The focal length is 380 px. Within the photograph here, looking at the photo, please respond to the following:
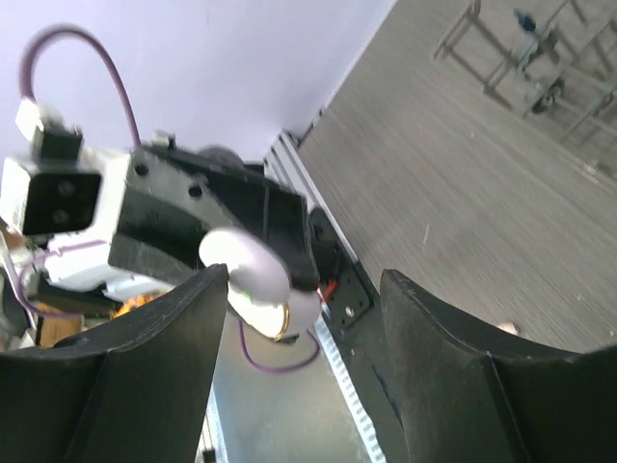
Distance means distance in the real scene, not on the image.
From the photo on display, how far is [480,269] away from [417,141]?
0.609 feet

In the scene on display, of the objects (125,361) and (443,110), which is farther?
(443,110)

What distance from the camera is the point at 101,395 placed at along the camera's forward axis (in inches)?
2.33

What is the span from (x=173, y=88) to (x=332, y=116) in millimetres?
265

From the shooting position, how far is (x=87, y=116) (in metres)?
0.597

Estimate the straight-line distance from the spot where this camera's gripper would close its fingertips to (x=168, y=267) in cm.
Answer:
9.8

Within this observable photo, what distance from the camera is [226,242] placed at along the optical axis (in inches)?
6.30

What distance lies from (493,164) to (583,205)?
9.8 cm

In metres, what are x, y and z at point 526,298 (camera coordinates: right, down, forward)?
(0.205, 0.064, 0.353)

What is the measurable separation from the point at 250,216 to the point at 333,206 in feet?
1.304

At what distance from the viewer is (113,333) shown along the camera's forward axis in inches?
3.06

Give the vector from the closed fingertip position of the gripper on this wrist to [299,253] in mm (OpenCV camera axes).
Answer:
(-2, -7, 36)

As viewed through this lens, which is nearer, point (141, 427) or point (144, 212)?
point (141, 427)

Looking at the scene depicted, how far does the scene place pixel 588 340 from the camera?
0.311m

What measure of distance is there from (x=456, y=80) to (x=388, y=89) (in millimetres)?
110

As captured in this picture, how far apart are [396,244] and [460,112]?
0.176 m

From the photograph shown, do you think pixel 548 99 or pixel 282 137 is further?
pixel 282 137

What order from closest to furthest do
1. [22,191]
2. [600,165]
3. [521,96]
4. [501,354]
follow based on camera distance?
[501,354], [22,191], [600,165], [521,96]

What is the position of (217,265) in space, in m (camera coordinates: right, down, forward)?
(-0.034, 0.013, 0.140)

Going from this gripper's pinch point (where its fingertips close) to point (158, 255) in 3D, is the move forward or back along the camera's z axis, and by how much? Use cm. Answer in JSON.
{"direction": "forward", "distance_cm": 6.2}

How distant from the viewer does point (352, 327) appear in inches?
20.19

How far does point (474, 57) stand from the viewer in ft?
1.451

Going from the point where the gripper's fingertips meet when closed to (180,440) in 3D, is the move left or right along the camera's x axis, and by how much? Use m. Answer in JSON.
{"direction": "left", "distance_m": 0.030}

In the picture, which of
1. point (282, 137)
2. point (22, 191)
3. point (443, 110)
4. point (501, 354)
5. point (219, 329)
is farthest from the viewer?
point (282, 137)

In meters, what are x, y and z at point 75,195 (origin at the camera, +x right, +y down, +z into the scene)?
(-0.134, -0.020, 0.215)

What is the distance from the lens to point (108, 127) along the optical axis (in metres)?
0.621

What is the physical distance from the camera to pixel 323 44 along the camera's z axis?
649 mm
